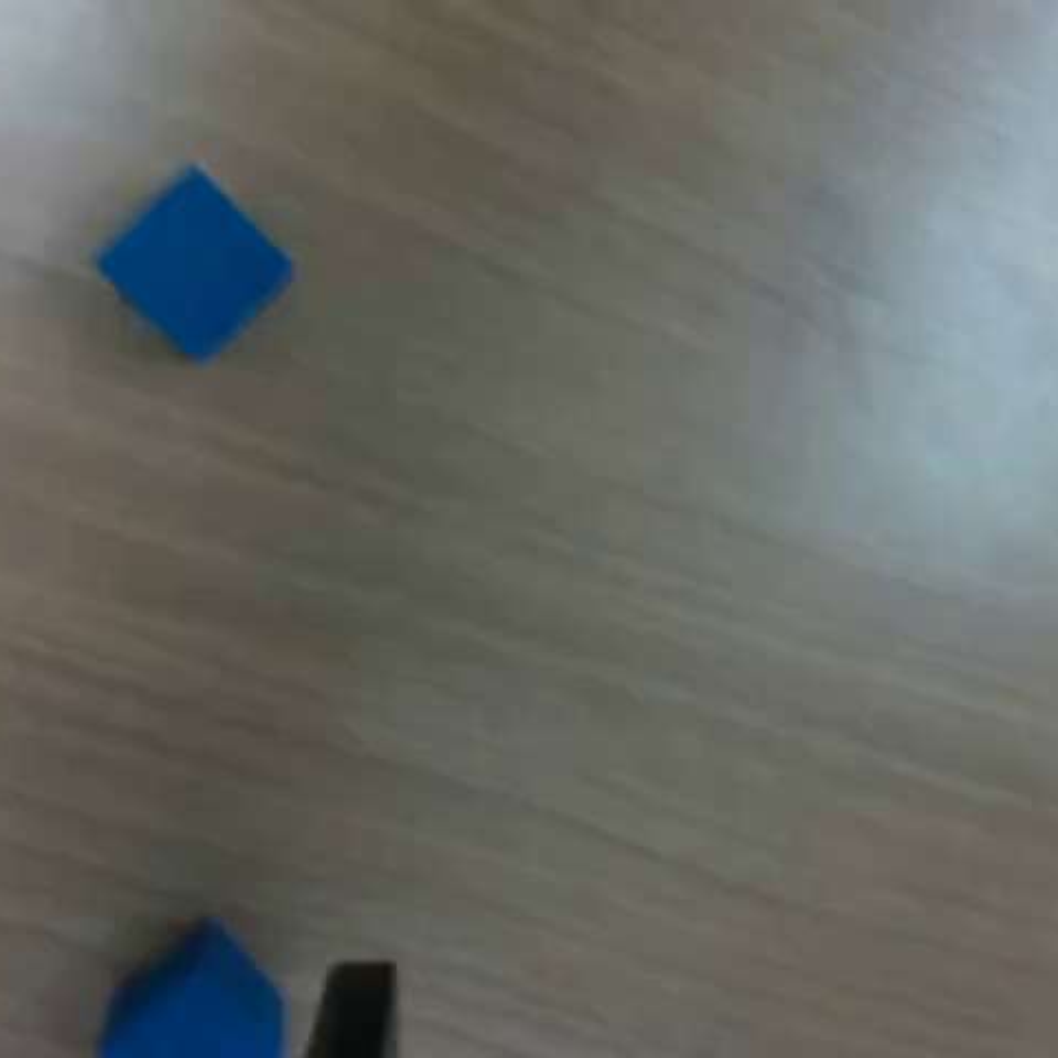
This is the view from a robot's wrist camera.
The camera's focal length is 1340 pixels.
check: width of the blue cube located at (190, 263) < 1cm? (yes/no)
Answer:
no
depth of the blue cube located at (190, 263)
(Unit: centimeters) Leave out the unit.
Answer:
24
